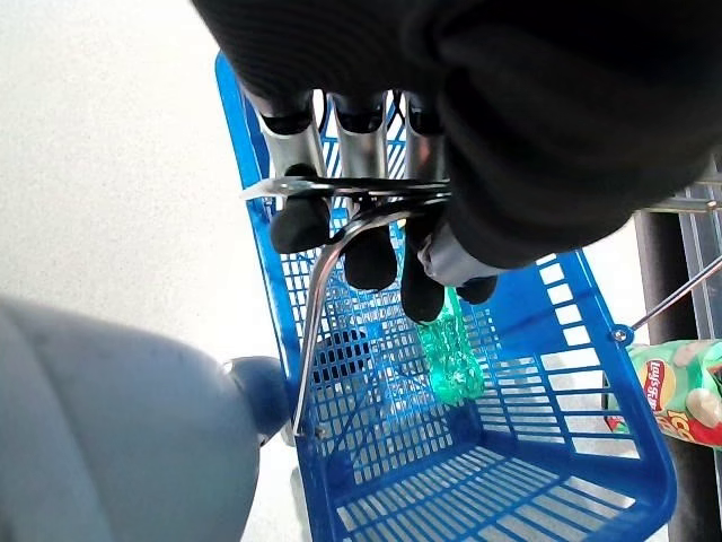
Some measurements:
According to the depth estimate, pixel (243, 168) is 26 centimeters from the camera.
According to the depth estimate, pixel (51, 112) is 42 centimeters from the camera.
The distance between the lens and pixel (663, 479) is 29 centimeters.
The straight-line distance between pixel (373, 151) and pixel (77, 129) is 48 centimeters.
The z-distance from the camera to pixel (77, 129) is 43 centimeters.
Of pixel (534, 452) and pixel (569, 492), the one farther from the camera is pixel (534, 452).
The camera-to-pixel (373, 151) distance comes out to 14 centimeters.
